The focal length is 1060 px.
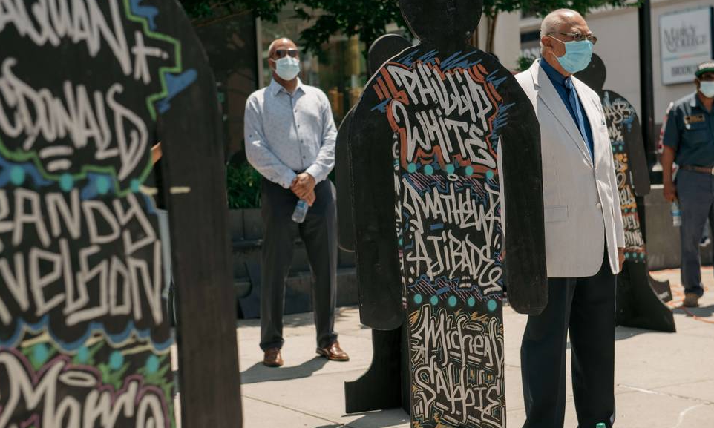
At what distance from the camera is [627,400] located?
237 inches

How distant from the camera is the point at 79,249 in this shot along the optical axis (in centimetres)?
245

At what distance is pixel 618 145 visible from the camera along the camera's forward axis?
314 inches

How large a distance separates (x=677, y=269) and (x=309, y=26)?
5205 mm

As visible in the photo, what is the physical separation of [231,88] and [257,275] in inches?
184

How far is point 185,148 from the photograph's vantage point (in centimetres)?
253

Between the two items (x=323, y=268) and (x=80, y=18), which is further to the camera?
(x=323, y=268)

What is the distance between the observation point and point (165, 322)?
2598mm

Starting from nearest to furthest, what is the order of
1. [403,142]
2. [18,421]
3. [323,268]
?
[18,421], [403,142], [323,268]

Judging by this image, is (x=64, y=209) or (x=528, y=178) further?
(x=528, y=178)

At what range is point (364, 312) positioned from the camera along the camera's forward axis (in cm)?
402

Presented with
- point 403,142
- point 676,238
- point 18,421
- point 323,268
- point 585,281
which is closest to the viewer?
point 18,421

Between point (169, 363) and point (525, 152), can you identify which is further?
point (525, 152)

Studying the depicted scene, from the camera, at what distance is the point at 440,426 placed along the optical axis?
13.3 ft

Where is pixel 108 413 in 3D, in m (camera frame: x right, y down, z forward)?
(-0.59, 0.47, 2.52)

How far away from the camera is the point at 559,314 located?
461 centimetres

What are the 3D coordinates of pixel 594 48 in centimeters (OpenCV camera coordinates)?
(666, -464, 2976)

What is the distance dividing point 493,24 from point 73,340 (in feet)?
36.5

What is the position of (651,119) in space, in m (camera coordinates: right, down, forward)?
(3.50, -1.12, 12.65)

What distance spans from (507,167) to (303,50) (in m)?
8.88

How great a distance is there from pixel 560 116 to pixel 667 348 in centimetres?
348

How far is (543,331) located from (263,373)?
9.42ft

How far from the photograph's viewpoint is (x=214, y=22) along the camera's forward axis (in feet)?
43.6
